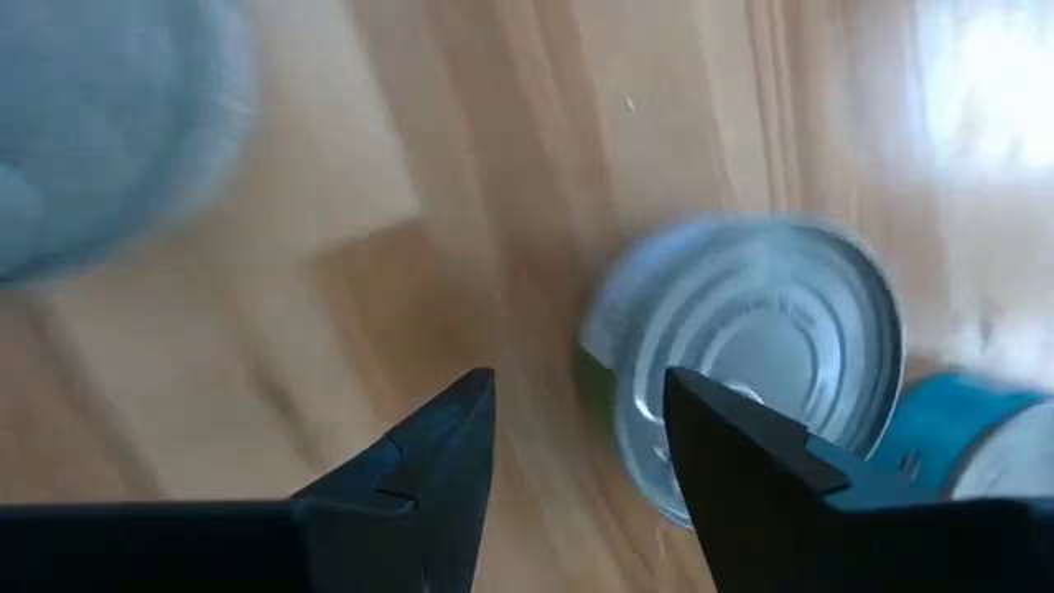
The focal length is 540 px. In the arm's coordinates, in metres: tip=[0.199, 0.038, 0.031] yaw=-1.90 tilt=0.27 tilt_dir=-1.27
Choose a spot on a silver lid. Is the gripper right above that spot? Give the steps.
Silver lid: pixel (769, 312)
Going straight down, the gripper lands at: (536, 329)
Offset right in the picture ≈ 0.057 m
Offset up in the picture ≈ 0.008 m
Picture right, in the arm's axes = (cos(yaw), sin(yaw)) = (cos(-1.90), sin(-1.90)) = (-0.323, -0.946)
Picture up, in the arm's axes = (-sin(yaw), cos(yaw)) = (0.946, -0.323)
Move = offset right · picture right + offset up · picture up = 0.057 · (-0.323, -0.946) + 0.008 · (0.946, -0.323) = (-0.011, -0.057) m
New position = tip + move = (0.199, 0.038) + (-0.011, -0.057) = (0.188, -0.019) m
Length of the move = √((-0.011)² + (-0.057)²) = 0.058 m
Lined up (within 0.02 m)? 0.058 ≥ 0.02, so no
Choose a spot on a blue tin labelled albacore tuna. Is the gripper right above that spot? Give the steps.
Blue tin labelled albacore tuna: pixel (967, 442)
Going straight down, the gripper lands at: (536, 329)
Offset right in the picture ≈ 0.141 m
Offset up in the picture ≈ -0.042 m
Picture right, in the arm's axes = (cos(yaw), sin(yaw)) = (cos(-1.90), sin(-1.90)) = (-0.323, -0.946)
Picture up, in the arm's axes = (-sin(yaw), cos(yaw)) = (0.946, -0.323)
Move = offset right · picture right + offset up · picture up = 0.141 · (-0.323, -0.946) + (-0.042) · (0.946, -0.323) = (-0.085, -0.120) m
New position = tip + move = (0.199, 0.038) + (-0.085, -0.120) = (0.114, -0.082) m
Length of the move = √((-0.085)² + (-0.120)²) = 0.147 m
Lined up (within 0.02 m)? 0.147 ≥ 0.02, so no
